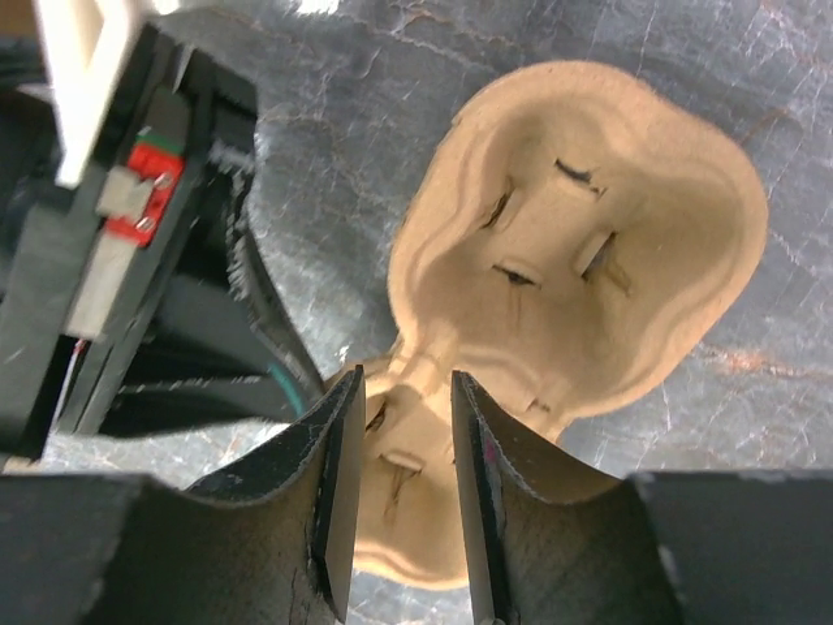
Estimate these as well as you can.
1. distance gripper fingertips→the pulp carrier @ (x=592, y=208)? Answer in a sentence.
From the end effector fingertips to the pulp carrier it is 10.0 cm.
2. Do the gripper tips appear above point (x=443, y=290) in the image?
No.
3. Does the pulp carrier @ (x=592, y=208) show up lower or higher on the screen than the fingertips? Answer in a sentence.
In the image, the pulp carrier @ (x=592, y=208) appears higher than the fingertips.
